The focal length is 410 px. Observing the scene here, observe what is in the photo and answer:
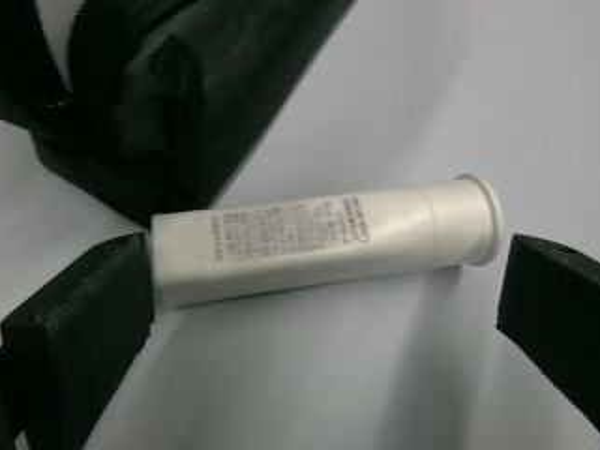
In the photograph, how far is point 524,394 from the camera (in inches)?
4.39

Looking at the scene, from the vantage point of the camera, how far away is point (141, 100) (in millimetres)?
77

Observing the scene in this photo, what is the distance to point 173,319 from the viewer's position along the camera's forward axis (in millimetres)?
110

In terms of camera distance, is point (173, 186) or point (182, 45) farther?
point (173, 186)

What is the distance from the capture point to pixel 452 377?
0.366 feet

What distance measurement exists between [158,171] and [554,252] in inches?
3.38

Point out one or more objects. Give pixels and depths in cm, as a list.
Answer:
- white tube (319, 242): 10.2 cm

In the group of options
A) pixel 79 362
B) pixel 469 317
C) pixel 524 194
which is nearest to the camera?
pixel 79 362

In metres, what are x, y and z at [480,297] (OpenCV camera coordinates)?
(0.055, 0.022, 0.124)

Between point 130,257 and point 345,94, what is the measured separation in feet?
0.368

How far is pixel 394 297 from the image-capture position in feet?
0.396

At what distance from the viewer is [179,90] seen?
0.078 metres

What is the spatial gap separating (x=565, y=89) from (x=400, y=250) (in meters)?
0.132

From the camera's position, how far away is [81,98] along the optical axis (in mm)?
78

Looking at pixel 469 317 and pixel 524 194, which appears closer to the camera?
pixel 469 317

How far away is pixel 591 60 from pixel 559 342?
172 millimetres

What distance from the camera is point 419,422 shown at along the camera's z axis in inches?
4.13

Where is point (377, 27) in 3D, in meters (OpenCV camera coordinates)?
(0.035, -0.089, 0.183)
